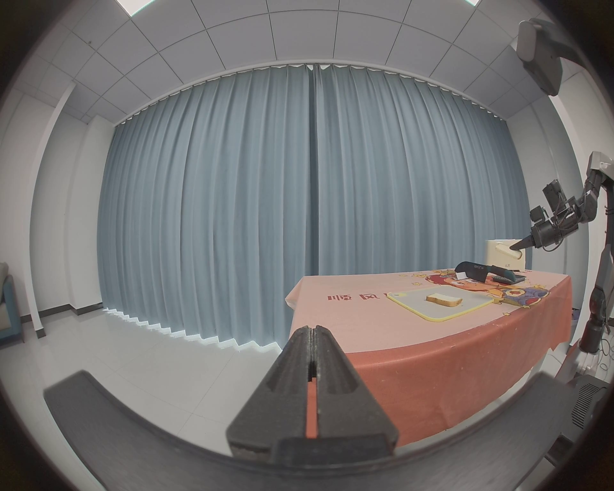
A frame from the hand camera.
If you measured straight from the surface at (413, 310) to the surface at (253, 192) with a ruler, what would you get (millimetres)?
1289 mm

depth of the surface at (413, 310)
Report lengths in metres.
0.308 m

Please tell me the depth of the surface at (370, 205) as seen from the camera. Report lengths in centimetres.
122.1 cm

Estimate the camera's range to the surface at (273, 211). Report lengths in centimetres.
126.0 cm

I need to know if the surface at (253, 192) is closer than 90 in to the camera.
yes

